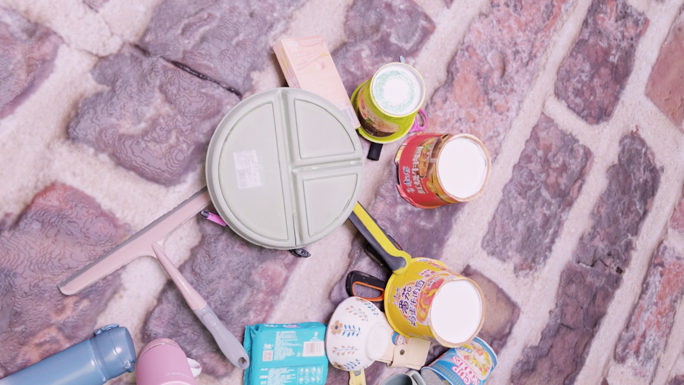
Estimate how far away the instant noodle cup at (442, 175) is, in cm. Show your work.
Edges: (394, 161), (490, 161)
Real size across the line of sight ≈ 16.1 cm
Size in the image = 490 - 394 = 96 px
Focal length ≈ 490 px
Depth = focal length * real size / size in the image = 490 * 16.1 / 96 = 82.2 cm
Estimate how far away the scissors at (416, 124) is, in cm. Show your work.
Edges: (402, 55), (412, 132)
Real size across the line of sight ≈ 13.3 cm
Size in the image = sqrt((412 - 402)^2 + (132 - 55)^2) = 78 px
Depth = focal length * real size / size in the image = 490 * 13.3 / 78 = 83.6 cm
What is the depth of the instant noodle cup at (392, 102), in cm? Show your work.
Edges: (387, 63), (387, 143)
Real size across the line of sight ≈ 12.2 cm
Size in the image = 143 - 63 = 80 px
Depth = focal length * real size / size in the image = 490 * 12.2 / 80 = 74.7 cm
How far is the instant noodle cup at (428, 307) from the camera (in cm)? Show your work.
Edges: (383, 302), (485, 302)
Real size across the line of sight ≈ 16.3 cm
Size in the image = 485 - 383 = 102 px
Depth = focal length * real size / size in the image = 490 * 16.3 / 102 = 78.3 cm
